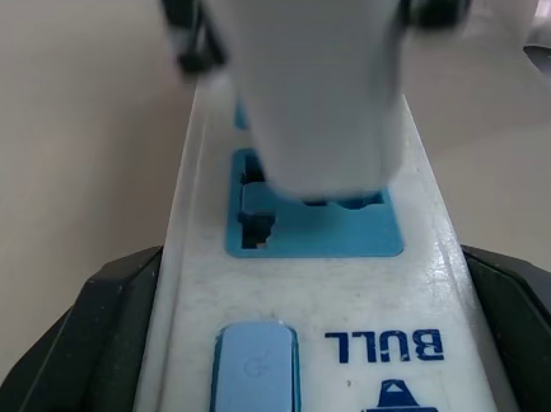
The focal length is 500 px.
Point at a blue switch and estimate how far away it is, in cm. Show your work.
Position in the image: (253, 407)
Endpoints: (214, 385), (297, 385)
Span in the image = 297 - 214 = 83 px
Real span ≈ 1.2 cm
Distance = focal length · real span / span in the image = 500 · 1.2 / 83 = 7.2 cm
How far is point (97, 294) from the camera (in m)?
0.077
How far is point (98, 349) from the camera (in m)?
0.066
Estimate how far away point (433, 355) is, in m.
0.077
